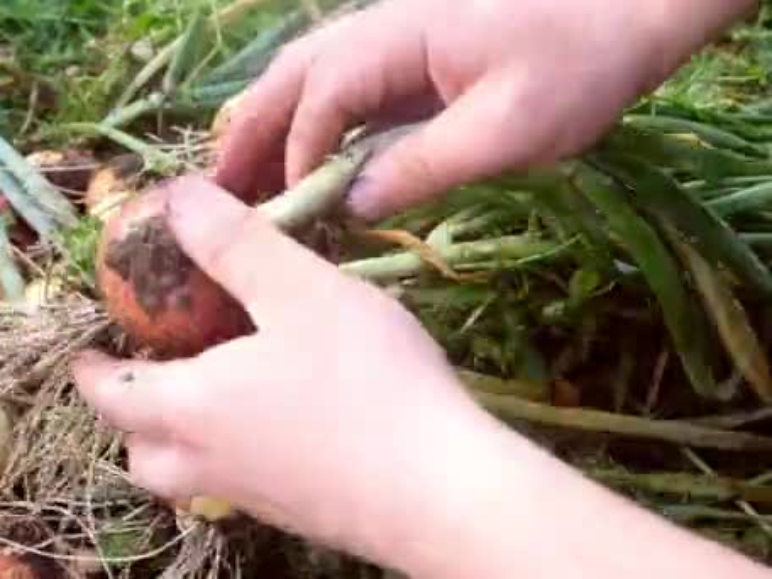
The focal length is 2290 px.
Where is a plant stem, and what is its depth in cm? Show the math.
Location: (451, 256)
Edges: (341, 270), (557, 244)
Apparent span = sqrt((557 - 341)^2 + (270 - 244)^2) = 218 px
Real span: about 10.0 cm
Depth = focal length * real span / apparent span = 2290 * 10.0 / 218 = 105.0 cm
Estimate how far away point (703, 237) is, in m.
1.017
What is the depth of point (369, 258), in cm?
103.2
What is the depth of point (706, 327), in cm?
105.3
